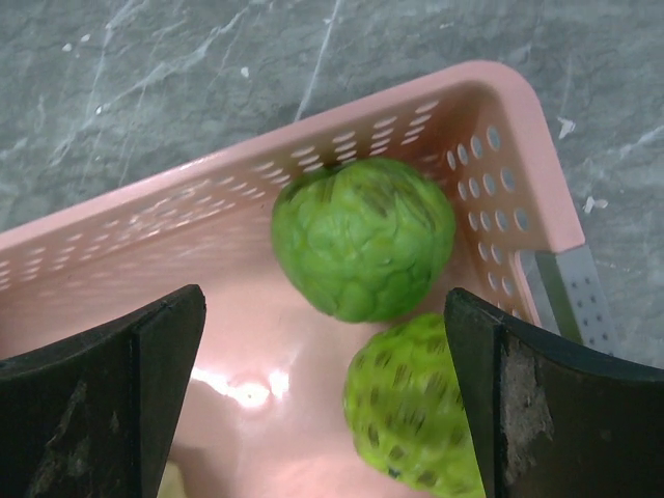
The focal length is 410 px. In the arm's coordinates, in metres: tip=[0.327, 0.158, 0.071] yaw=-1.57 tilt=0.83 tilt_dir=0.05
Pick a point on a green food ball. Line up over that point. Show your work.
Green food ball: pixel (364, 249)
Going straight down, the gripper lands at: (331, 292)
Gap right in the picture: about 0.012 m
Gap up in the picture: about 0.016 m
Picture right, in the arm's axes = (cos(yaw), sin(yaw)) = (cos(-1.57), sin(-1.57)) = (0.001, -1.000)
Picture up, in the arm's axes = (-sin(yaw), cos(yaw)) = (1.000, 0.001)
Move = gap right * picture right + gap up * picture up = 0.012 * (0.001, -1.000) + 0.016 * (1.000, 0.001) = (0.016, -0.012) m
New position = tip + move = (0.327, 0.158) + (0.016, -0.012) = (0.343, 0.146) m
Length of the move = sqrt(0.016^2 + (-0.012)^2) = 0.02000 m
Lined up before moving (within 0.02 m)? 0.02000 >= 0.02, so no
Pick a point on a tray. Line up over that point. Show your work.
Tray: pixel (518, 155)
Going straight down, the gripper lands at: (331, 292)
Gap right in the picture: about 0.059 m
Gap up in the picture: about 0.046 m
Picture right, in the arm's axes = (cos(yaw), sin(yaw)) = (cos(-1.57), sin(-1.57)) = (0.001, -1.000)
Picture up, in the arm's axes = (-sin(yaw), cos(yaw)) = (1.000, 0.001)
Move = gap right * picture right + gap up * picture up = 0.059 * (0.001, -1.000) + 0.046 * (1.000, 0.001) = (0.046, -0.059) m
New position = tip + move = (0.327, 0.158) + (0.046, -0.059) = (0.373, 0.099) m
Length of the move = sqrt(0.046^2 + (-0.059)^2) = 0.075 m
Lined up before moving (within 0.02 m)? 0.075 >= 0.02, so no
